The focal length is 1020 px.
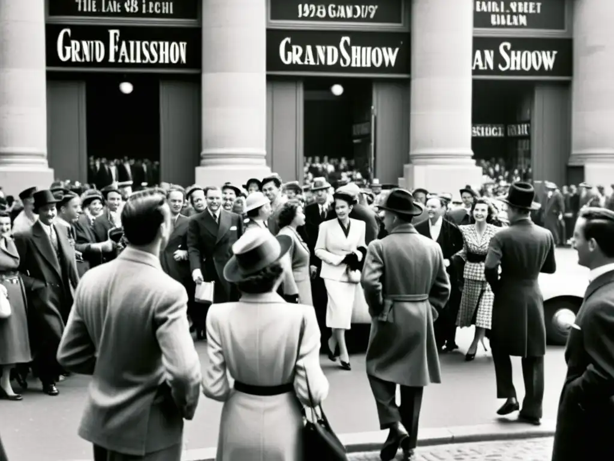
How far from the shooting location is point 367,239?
12289 mm

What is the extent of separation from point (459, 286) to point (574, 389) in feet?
24.7

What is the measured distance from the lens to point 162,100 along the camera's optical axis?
80.3ft

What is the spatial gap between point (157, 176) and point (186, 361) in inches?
814

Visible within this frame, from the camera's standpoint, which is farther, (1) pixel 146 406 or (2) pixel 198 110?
(2) pixel 198 110

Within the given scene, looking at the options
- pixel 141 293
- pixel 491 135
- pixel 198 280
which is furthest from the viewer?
pixel 491 135

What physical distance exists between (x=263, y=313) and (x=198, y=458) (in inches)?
117

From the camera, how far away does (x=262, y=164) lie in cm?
2330

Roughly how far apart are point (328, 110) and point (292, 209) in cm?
1629

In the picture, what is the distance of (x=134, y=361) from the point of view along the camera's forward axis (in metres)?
4.92

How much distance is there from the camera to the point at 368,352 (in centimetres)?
814

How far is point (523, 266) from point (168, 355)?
4883 mm

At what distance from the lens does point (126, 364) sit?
4.93 m

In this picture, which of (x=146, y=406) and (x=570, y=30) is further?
(x=570, y=30)

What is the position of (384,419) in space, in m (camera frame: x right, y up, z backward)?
(0.59, -1.45, -7.83)

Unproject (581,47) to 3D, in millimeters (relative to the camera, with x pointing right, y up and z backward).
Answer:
(6916, 4618, -25812)

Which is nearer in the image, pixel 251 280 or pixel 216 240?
pixel 251 280

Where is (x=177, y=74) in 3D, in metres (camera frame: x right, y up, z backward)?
(-3.07, 3.70, -24.23)

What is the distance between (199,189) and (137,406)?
859 centimetres

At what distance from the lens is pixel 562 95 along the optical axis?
26.8 meters

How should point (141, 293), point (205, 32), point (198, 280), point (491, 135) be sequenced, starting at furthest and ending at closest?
point (491, 135) > point (205, 32) > point (198, 280) > point (141, 293)

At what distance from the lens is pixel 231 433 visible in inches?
200

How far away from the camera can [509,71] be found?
25984 millimetres
